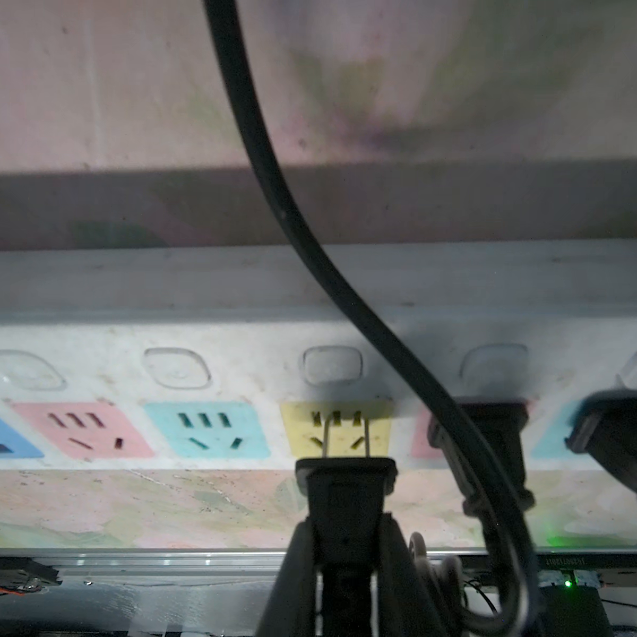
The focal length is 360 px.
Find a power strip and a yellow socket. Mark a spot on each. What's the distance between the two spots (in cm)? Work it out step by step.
Power strip: pixel (209, 320), depth ≈ 8.2 cm
Yellow socket: pixel (297, 436), depth ≈ 10.9 cm
Gap across the image ≈ 3.6 cm
Depth gap = 10.9 − 8.2 = 2.7 cm
Total distance = √(gap across the image² + depth gap²) = √(3.6² + 2.7²) = 4.5 cm
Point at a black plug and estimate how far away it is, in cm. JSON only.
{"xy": [345, 479], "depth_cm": 8.9}
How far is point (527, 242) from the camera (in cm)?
9.5
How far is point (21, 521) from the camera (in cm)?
27.8
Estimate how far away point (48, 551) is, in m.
0.333
